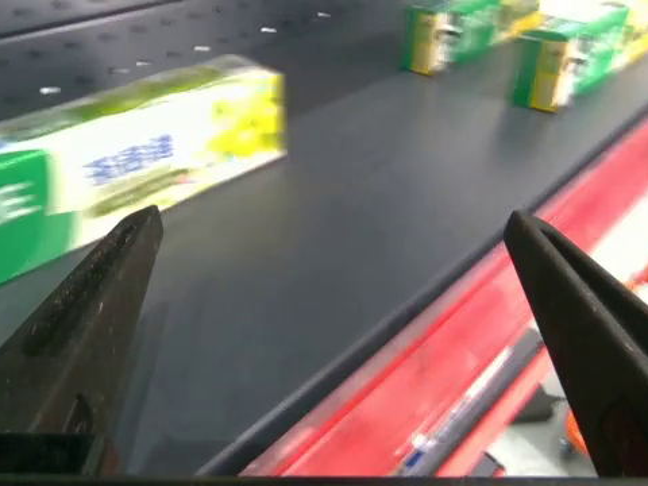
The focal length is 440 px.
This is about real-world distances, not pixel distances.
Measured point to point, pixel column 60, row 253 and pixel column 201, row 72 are 11.5 centimetres apart.
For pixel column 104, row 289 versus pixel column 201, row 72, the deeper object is pixel column 201, row 72.
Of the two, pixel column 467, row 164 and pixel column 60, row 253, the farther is pixel column 467, row 164.
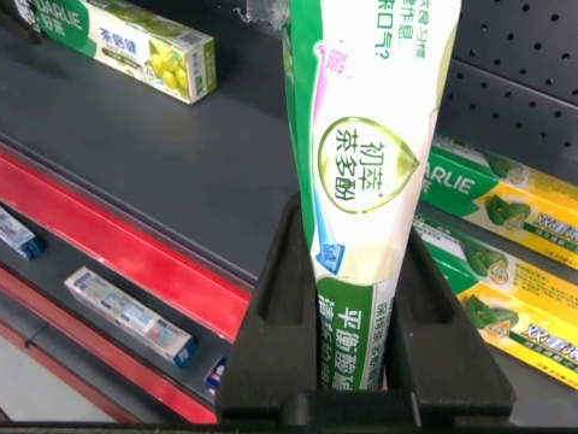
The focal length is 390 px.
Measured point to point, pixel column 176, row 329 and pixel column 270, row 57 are 42.0 centimetres apart.
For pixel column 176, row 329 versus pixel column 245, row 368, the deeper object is pixel column 176, row 329.
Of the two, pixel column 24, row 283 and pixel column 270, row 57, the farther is pixel column 24, row 283.
